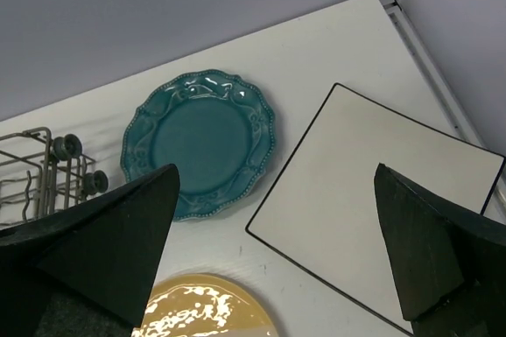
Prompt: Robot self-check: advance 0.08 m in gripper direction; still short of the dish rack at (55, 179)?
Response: Yes.

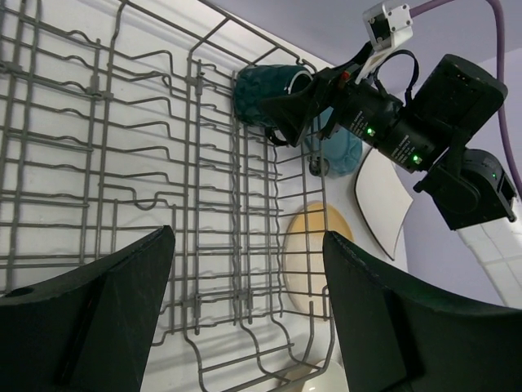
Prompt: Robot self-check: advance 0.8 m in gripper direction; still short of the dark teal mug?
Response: No.

